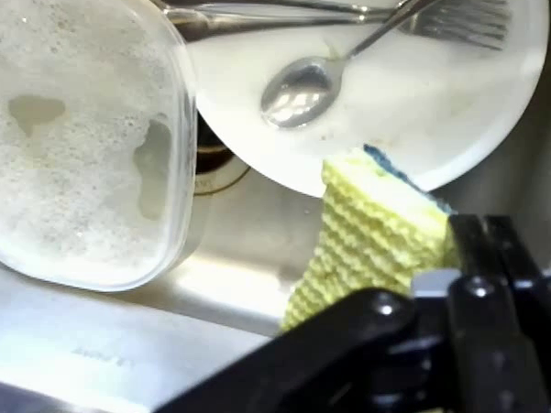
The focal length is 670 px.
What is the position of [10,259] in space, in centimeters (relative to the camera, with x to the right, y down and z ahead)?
(-17.8, 3.6, 48.8)

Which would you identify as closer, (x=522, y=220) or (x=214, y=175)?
(x=522, y=220)

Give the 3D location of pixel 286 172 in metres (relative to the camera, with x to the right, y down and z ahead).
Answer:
(0.008, -0.022, 0.432)

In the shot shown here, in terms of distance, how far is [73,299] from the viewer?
1.623 ft

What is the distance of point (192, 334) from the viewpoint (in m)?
0.481

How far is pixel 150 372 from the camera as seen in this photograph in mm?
447

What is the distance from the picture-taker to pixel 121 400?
427mm

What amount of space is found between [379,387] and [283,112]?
0.316 meters

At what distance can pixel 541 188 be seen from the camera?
35.7 centimetres

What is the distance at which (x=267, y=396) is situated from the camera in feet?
0.318

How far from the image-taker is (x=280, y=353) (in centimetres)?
10.6

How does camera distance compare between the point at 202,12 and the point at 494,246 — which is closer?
the point at 494,246

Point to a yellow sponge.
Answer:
[371, 251]

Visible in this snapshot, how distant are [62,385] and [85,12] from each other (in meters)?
0.223

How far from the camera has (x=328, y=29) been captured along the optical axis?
396 mm

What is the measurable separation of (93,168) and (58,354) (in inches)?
4.77

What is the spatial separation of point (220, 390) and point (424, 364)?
0.041 metres

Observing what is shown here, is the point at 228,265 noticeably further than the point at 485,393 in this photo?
Yes
